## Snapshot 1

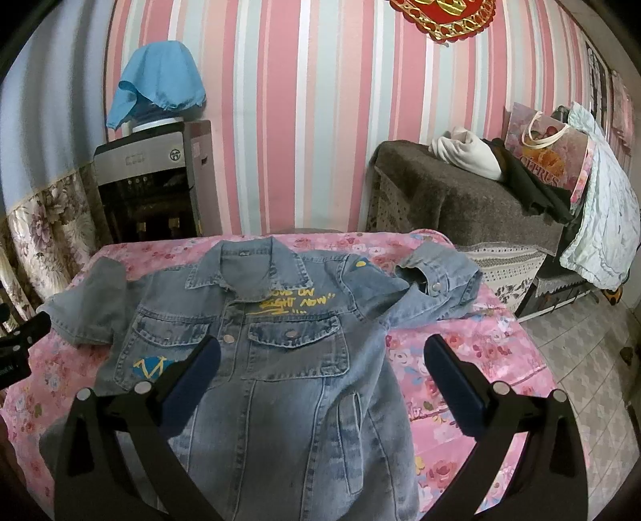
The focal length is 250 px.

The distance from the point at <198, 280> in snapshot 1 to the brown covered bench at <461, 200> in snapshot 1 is 25.7 in.
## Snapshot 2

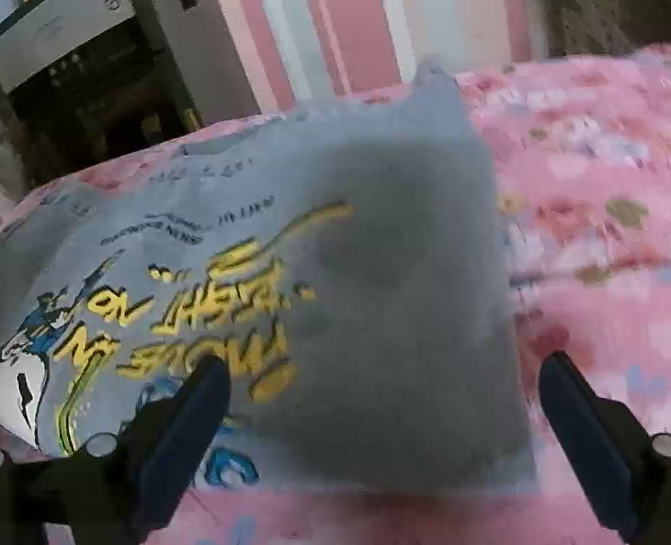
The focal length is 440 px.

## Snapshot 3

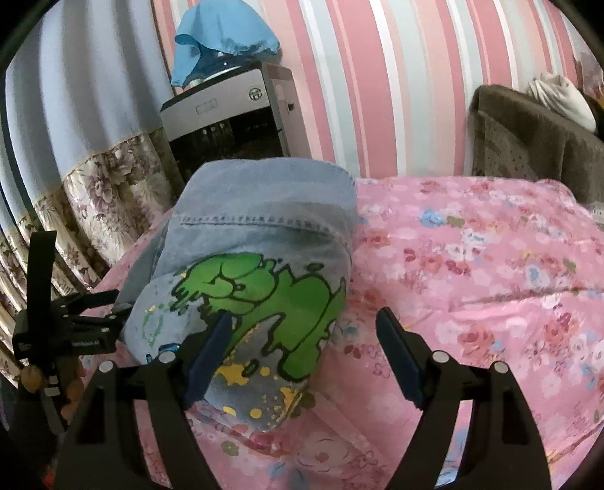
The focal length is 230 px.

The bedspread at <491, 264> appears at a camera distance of 7.6 in.
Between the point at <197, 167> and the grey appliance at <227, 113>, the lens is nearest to the grey appliance at <227, 113>.
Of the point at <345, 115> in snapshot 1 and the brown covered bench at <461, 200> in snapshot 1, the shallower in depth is the brown covered bench at <461, 200> in snapshot 1.
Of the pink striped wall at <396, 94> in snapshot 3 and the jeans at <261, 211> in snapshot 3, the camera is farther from the pink striped wall.
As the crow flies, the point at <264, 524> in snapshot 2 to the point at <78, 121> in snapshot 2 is 29.9 in.
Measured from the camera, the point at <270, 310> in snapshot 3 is 5.7 in away.
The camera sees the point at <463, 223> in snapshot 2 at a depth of 7.1 in.
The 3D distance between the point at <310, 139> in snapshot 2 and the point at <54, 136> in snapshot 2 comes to 27.1 in.
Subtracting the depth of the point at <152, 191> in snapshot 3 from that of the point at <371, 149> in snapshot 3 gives 6.6 in.
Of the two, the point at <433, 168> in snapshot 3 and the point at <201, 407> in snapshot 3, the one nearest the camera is the point at <201, 407> in snapshot 3.
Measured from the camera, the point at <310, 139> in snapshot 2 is 9.4 in away.
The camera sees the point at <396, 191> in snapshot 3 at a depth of 14.2 in.
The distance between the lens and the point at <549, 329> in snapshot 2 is 6.8 in.
